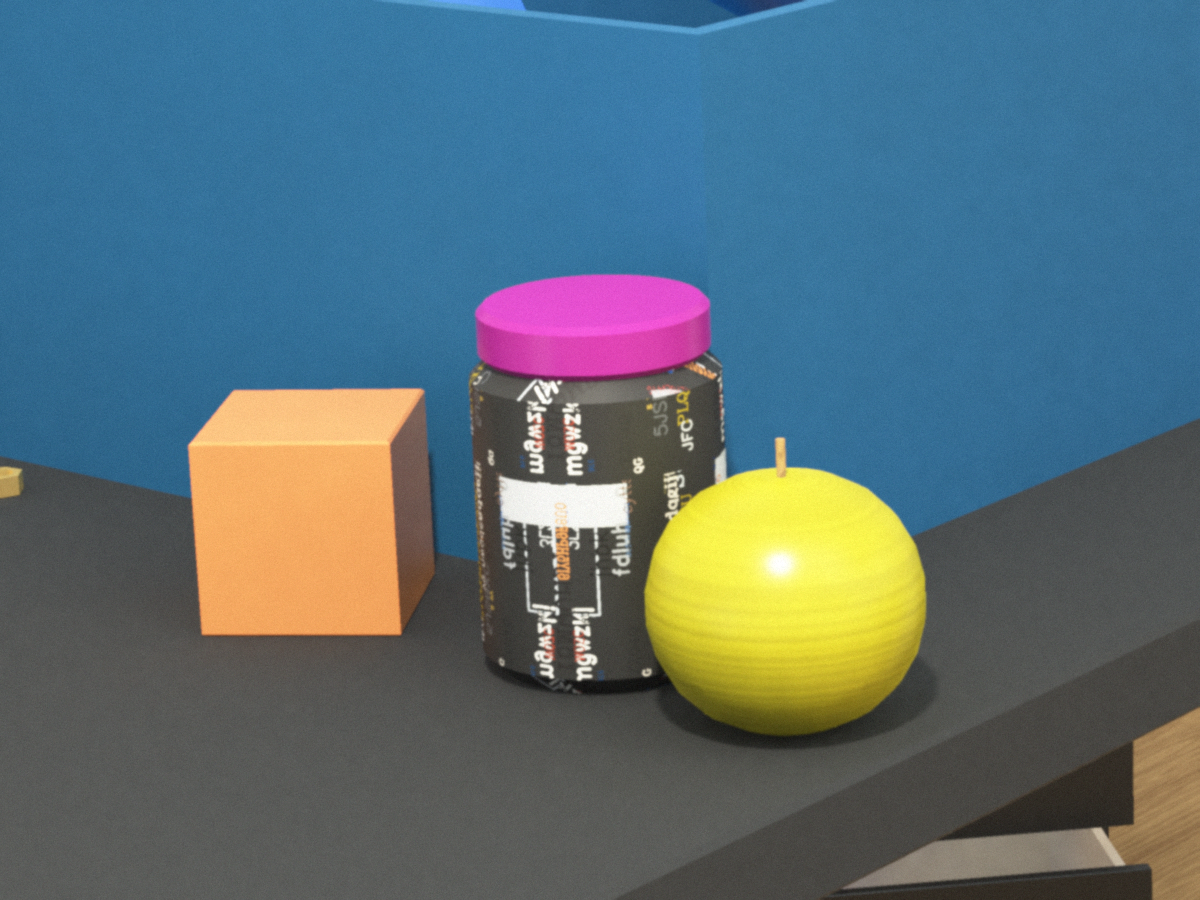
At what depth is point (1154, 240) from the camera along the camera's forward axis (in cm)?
135.1

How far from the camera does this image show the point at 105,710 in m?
1.147

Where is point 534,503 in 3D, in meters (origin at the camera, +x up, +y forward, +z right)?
(-0.014, 1.127, -0.018)

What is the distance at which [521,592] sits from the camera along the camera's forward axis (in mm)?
1137

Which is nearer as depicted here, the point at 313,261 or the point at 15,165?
the point at 313,261

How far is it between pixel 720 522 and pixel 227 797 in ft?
0.479

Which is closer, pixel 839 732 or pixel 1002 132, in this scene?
pixel 839 732

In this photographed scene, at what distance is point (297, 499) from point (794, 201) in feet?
0.549

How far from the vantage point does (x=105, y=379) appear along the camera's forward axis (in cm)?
136.1

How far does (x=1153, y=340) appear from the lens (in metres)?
1.359

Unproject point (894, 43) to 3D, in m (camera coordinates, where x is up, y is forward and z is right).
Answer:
(0.120, 1.229, 0.087)

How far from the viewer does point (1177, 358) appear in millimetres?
1372

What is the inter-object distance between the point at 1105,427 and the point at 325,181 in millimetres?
269

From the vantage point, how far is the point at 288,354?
51.21 inches

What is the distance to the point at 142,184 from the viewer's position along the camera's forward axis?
1327 mm

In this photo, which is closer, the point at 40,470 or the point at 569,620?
the point at 569,620

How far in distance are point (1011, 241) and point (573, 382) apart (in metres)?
0.223
